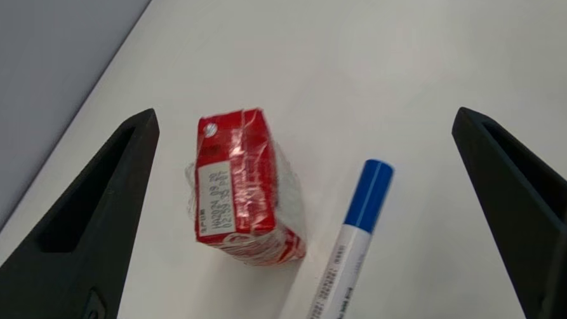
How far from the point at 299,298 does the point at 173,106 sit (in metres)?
0.14

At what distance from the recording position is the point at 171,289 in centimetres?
23.0

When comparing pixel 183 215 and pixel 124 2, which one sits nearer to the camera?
pixel 183 215

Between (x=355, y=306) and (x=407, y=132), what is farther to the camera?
(x=407, y=132)

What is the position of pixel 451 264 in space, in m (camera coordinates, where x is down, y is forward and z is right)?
(0.054, 0.213, 0.086)

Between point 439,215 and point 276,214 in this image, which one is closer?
point 276,214

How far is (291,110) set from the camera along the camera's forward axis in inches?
10.08

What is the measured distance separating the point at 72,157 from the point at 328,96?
17.2cm

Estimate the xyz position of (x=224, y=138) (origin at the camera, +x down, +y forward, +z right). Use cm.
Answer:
(-0.8, 15.9, -2.3)

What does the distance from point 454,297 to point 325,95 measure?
0.13m

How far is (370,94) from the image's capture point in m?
0.25

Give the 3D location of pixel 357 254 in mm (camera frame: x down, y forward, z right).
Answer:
(48, 213, 38)

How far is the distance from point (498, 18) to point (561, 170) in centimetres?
10.4

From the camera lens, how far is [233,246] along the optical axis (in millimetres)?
158

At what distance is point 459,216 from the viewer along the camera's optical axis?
22.0 centimetres

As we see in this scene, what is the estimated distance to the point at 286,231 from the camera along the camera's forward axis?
17.2cm

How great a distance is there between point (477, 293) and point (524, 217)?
0.438 ft

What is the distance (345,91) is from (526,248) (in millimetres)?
176

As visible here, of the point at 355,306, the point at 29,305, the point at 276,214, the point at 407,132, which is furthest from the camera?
the point at 407,132

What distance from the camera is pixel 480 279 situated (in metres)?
0.21

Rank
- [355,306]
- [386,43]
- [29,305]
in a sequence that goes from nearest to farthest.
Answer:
[29,305] < [355,306] < [386,43]

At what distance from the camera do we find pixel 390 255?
0.719 feet

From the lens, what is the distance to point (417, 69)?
25.3 centimetres
